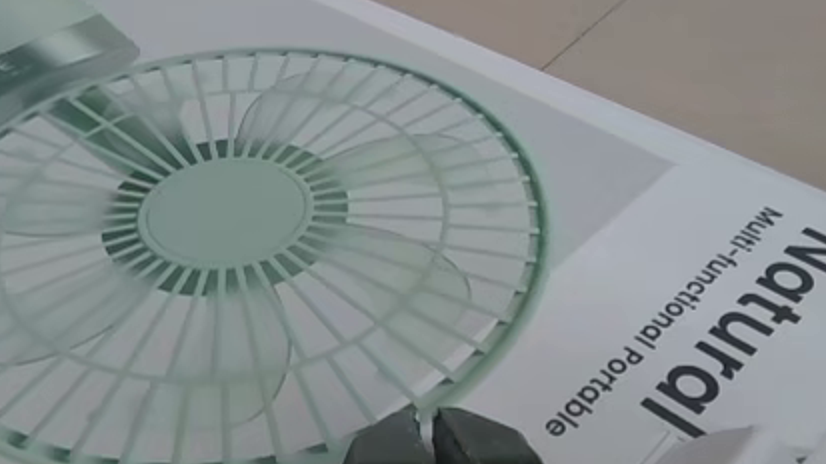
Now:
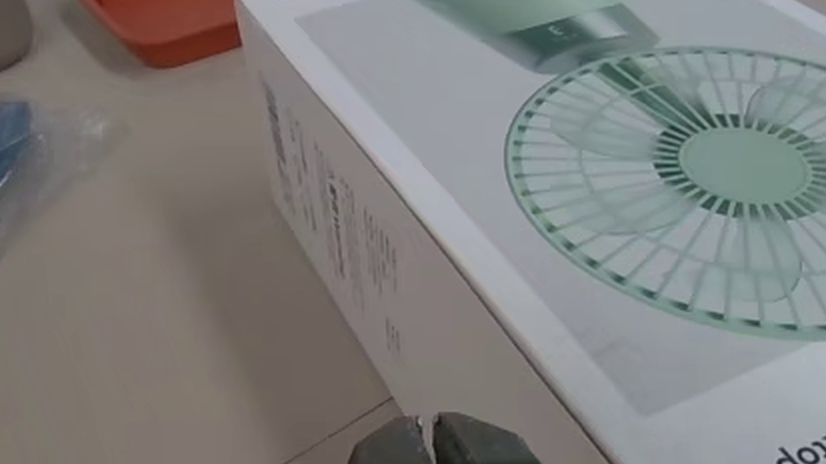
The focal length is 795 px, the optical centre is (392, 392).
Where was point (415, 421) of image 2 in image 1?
moved
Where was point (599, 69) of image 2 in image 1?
[50, 108]
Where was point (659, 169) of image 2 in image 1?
[108, 241]
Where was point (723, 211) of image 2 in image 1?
[189, 289]
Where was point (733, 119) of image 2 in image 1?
[219, 146]
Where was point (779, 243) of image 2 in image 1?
[261, 323]
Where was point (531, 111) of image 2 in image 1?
out of view
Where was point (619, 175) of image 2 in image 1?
[48, 264]
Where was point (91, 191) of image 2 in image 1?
out of view
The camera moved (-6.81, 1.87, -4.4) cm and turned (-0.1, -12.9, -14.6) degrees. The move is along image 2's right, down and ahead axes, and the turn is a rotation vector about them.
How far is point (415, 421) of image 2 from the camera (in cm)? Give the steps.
In image 1: it moved, so can't triangulate
Depth by eye ≈ 9.8 cm
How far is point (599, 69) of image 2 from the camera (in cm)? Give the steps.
In image 1: (50, 108)
Lens distortion: small
With the camera's turn undone = (50, 108) rotated by (0.1, 12.9, 14.6) degrees = (320, 72)
Shift in x = 320 - 599 = -279 px
Pixels from centre = 320 - 392 = -72 px
Depth = (focal length · move right - pixels from centre · move ahead) / shift = (795 · (-6.81) - (-72) · (-4.4)) / (-279) = (-5413.95 - 316.8) / (-279) = -5730.75 / (-279) = 20.5 cm
